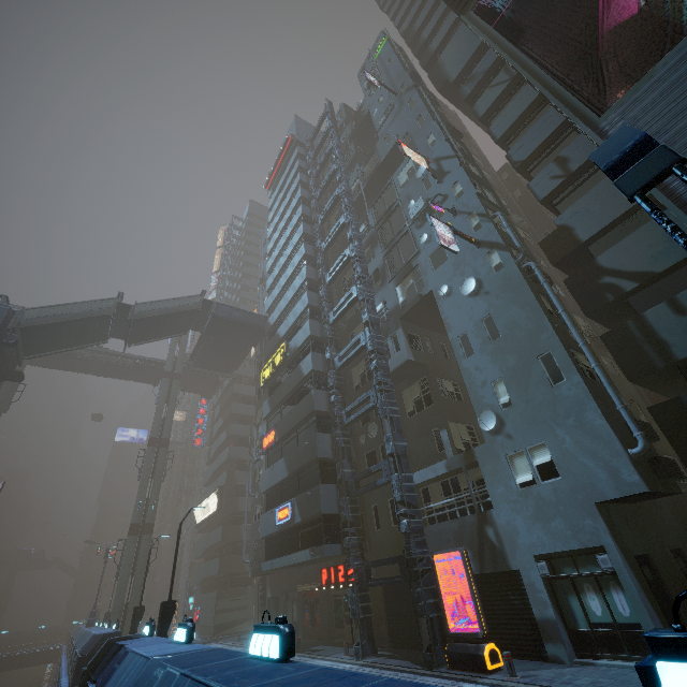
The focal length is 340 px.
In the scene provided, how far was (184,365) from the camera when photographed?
47.8 metres

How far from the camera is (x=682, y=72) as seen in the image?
34.0 feet

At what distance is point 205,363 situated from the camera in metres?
41.1

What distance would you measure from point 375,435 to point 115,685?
1495 centimetres

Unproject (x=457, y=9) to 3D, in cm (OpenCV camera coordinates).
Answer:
(691, -2021, 2077)

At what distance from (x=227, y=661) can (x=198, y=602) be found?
43.9m

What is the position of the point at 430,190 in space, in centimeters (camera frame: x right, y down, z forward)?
(560, -978, 2197)

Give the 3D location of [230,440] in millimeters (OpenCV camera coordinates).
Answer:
(-15176, 13018, 46031)

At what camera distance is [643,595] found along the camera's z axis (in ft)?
31.8

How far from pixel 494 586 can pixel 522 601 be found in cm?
110

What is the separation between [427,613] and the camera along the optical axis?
41.5 ft

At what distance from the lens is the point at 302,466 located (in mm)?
21562

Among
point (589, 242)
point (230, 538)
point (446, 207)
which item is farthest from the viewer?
point (230, 538)

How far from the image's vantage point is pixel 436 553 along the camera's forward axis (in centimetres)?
1338

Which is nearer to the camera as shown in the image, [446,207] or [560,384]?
[560,384]

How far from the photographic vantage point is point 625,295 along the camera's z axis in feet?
42.7

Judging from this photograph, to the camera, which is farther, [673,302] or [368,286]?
[368,286]

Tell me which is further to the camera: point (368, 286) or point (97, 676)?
point (368, 286)

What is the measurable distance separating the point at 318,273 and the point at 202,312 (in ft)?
46.6

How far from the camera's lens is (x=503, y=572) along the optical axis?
506 inches

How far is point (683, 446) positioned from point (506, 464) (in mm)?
5306

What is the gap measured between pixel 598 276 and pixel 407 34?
3531cm

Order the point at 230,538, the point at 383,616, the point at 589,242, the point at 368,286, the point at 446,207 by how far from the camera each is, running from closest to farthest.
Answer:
1. the point at 589,242
2. the point at 383,616
3. the point at 446,207
4. the point at 368,286
5. the point at 230,538
